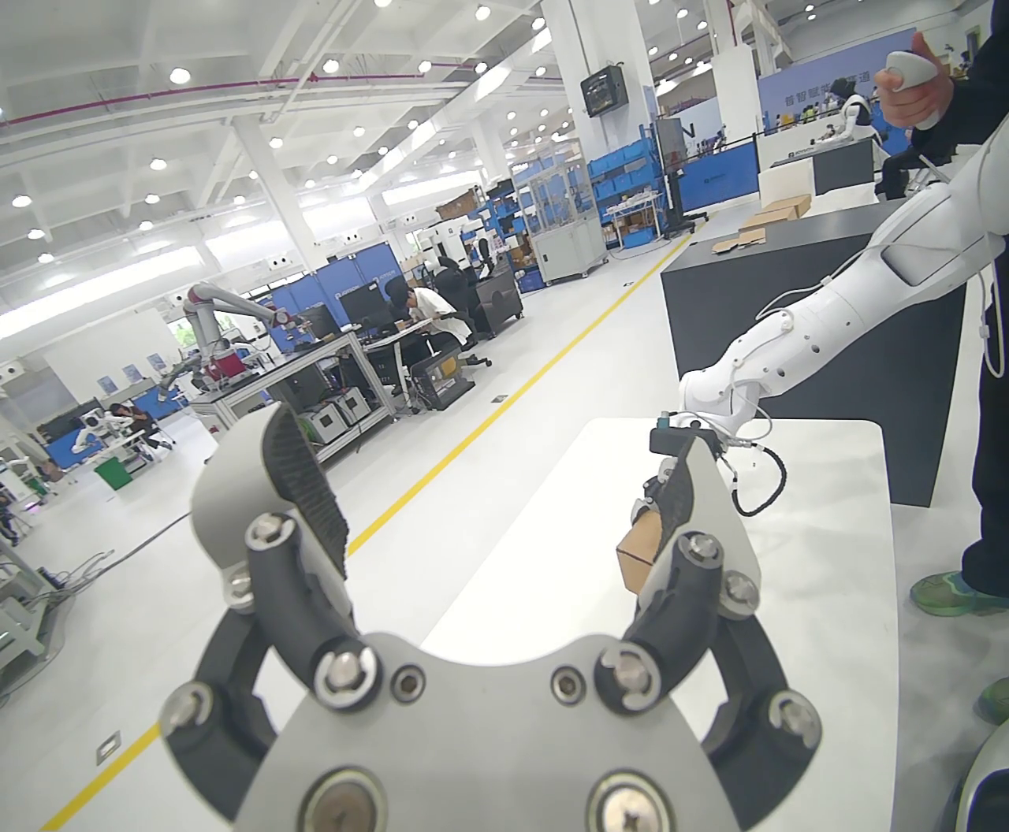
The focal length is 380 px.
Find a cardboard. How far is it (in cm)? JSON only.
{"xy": [639, 547], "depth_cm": 47.2}
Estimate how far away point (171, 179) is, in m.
5.546
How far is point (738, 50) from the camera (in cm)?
465.9
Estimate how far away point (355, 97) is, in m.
5.537
